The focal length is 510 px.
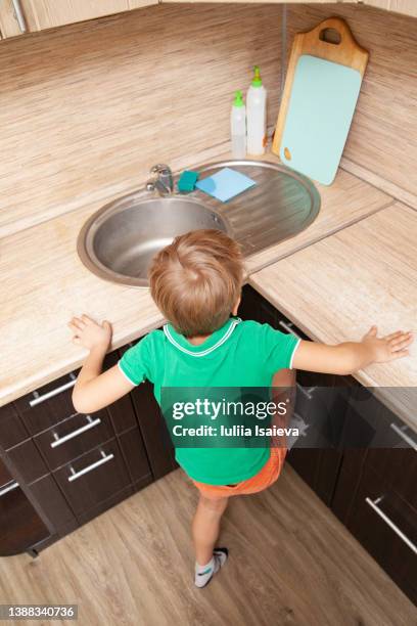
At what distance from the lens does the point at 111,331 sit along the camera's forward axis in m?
1.14

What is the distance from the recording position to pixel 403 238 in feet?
4.33

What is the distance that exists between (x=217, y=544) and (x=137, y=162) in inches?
48.0

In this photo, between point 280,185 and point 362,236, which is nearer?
point 362,236

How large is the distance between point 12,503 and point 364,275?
43.5 inches

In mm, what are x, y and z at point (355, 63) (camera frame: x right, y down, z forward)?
(392, -665, 1354)

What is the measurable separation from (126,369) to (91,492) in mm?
674

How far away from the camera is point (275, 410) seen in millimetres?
1353

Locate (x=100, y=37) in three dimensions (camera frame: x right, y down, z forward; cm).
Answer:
(-28, -71, 131)

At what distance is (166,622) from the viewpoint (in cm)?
145

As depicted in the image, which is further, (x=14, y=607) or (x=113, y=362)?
(x=14, y=607)

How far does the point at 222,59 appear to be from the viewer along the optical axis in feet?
5.04

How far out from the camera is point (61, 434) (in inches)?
51.4

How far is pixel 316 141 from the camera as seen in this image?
152 cm

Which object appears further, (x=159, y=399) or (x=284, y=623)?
(x=284, y=623)

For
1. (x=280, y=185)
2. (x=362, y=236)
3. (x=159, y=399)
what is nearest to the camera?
(x=159, y=399)

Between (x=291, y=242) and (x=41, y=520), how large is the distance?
109cm

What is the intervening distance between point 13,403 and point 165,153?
90 centimetres

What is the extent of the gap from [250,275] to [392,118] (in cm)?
58

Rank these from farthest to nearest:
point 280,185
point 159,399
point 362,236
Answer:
point 280,185 → point 362,236 → point 159,399

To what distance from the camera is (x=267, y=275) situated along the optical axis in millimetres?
1246

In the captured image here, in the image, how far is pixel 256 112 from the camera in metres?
1.58

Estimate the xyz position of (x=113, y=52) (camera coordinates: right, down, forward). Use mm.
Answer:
(-253, -695, 1354)
